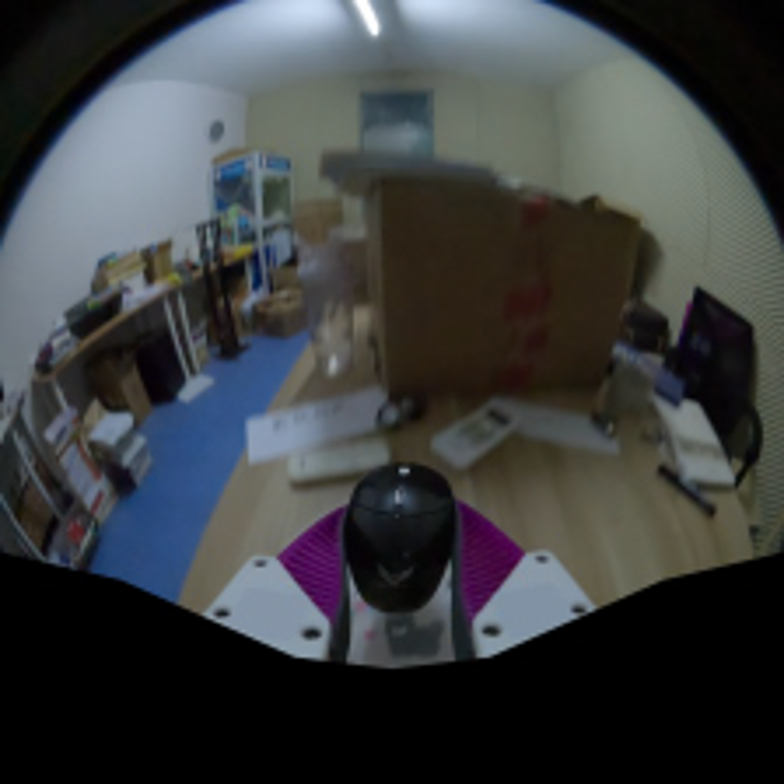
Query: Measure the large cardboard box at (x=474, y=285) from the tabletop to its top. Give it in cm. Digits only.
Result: 30.7
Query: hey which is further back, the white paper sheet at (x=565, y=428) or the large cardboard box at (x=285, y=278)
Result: large cardboard box
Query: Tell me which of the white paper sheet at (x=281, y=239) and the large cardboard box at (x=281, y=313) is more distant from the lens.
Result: white paper sheet
